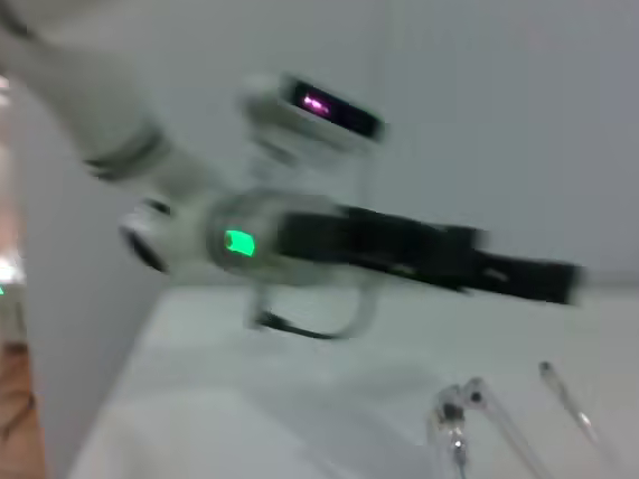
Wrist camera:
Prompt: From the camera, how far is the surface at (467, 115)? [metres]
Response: 0.700 metres

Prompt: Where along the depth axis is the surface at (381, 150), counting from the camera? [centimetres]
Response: 70.7 centimetres

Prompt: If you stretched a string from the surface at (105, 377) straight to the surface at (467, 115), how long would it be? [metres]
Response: 0.500 metres

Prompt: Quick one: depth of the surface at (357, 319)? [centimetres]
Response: 72.7 centimetres

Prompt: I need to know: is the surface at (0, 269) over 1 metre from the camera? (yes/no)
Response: yes

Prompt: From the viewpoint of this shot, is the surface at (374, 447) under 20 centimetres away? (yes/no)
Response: no

